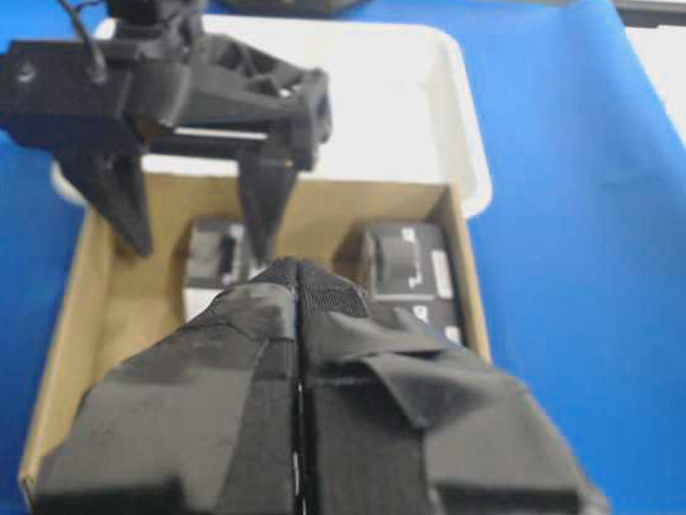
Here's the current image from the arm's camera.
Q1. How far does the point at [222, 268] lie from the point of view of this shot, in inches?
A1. 18.0

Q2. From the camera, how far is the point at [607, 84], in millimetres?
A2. 709

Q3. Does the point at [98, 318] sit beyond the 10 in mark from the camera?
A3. yes

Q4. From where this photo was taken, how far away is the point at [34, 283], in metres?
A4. 0.505

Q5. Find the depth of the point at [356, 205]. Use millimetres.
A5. 508

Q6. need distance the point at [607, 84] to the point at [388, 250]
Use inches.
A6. 13.6

